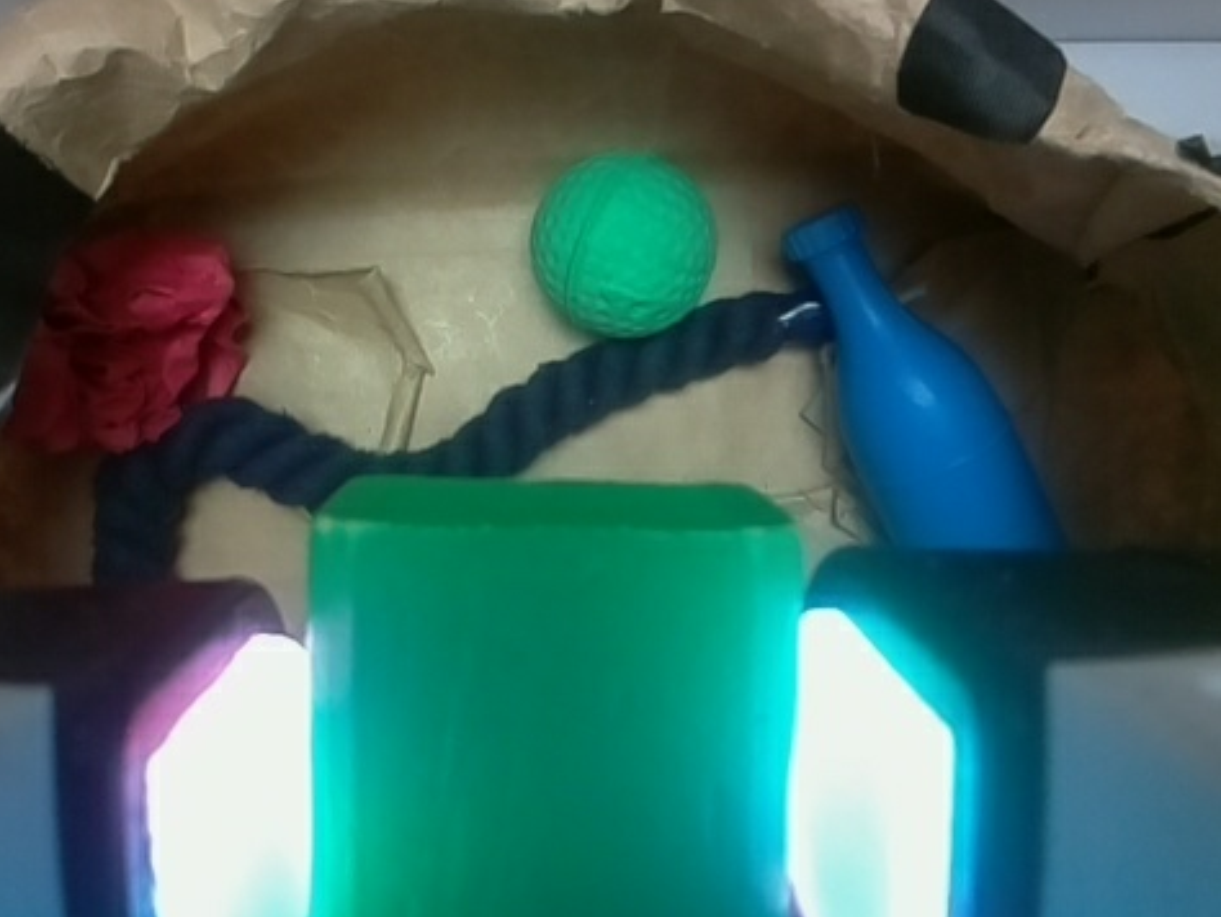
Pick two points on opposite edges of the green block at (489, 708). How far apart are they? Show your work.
Real size ~ 3.9 cm
Endpoints: (312, 708), (794, 708)
Apparent size = 794 - 312 = 482 px
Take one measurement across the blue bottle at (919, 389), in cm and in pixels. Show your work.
Real size ~ 3.1 cm
Endpoints: (841, 427), (976, 363)
Apparent size = sqrt((976 - 841)**2 + (427 - 363)**2) = 149 px
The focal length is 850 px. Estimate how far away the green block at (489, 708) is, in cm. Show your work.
Distance = focal length * real size / apparent size = 850 * 3.9 / 482 = 6.9 cm
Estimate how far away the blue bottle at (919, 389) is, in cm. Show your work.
Distance = focal length * real size / apparent size = 850 * 3.1 / 149 = 17.7 cm
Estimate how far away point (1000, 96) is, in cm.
9.9
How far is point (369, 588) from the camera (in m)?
0.068
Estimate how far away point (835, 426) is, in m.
0.202
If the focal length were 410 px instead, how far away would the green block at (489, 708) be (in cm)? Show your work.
Distance = focal length * real size / apparent size = 410 * 3.9 / 482 = 3.3 cm
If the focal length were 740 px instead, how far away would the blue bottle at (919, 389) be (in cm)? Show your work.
Distance = focal length * real size / apparent size = 740 * 3.1 / 149 = 15.4 cm
